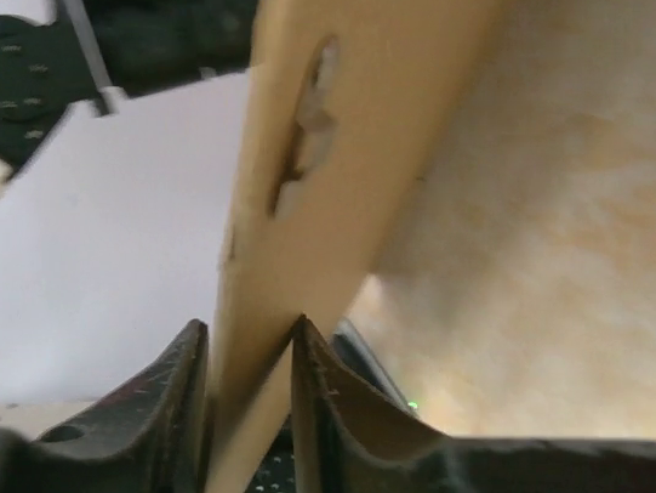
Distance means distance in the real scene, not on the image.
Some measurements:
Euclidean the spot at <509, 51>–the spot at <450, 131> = 0.063 metres.
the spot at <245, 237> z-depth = 0.094 metres.
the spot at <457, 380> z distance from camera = 0.370 metres.
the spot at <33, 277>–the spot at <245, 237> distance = 0.585 metres.
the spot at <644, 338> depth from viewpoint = 0.253 metres.
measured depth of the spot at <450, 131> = 0.359 metres.
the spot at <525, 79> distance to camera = 0.302 metres.
